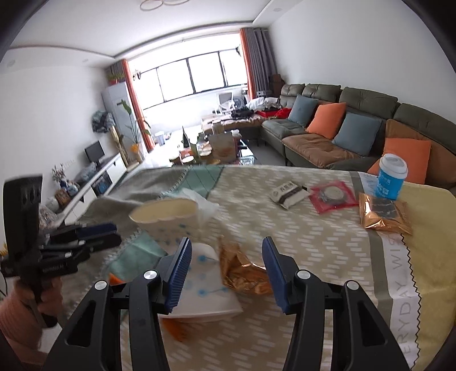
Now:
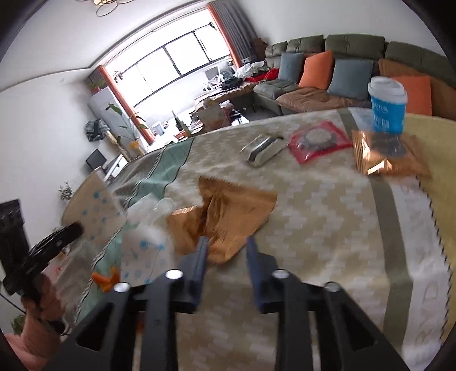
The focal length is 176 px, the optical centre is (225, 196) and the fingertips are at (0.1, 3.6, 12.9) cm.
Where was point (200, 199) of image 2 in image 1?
[236, 227]
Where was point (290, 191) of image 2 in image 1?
[311, 233]
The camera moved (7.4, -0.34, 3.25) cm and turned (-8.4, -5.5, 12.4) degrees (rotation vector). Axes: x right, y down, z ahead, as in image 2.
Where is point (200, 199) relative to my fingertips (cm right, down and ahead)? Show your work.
Match in image 1: (236, 227)
Lens distortion: small
Corrected for the turn = (236, 227) rotated by (8.4, 5.5, -12.4) degrees = (256, 196)
Parallax in x = 256 - 200 = 56 px
Pixels from centre = 256 - 225 = 31 px
Depth = (focal length * move right - pixels from centre * move ahead) / parallax = (176 * 7.4 - 31 * 3.25) / 56 = (1302.4 - 100.75) / 56 = 1201.65 / 56 = 21.5 cm
Right of the camera = (x - centre x) * depth / focal length = (200 - 225) * 21.5 / 176 = -3.1 cm
Down from the camera = (y - centre y) * depth / focal length = (199 - 196) * 21.5 / 176 = 0.4 cm
Offset = (right, down, depth) - fingertips = (-3.1, 0.4, 21.5) - (0.1, 3.6, 12.9) = (-3.2, -3.2, 8.6) cm
Is that point where the fingertips would close? no
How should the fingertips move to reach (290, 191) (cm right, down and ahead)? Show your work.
Match in image 1: (311, 233)
Lens distortion: too large to triangulate
Depth by eye: about 16.8 cm
Right of the camera: about 6.5 cm
Down from the camera: about -0.5 cm
Offset = (right, down, depth) - fingertips = (6.5, -0.5, 16.8) - (0.1, 3.6, 12.9) = (6.4, -4.1, 3.9) cm
Is that point where the fingertips would close? no
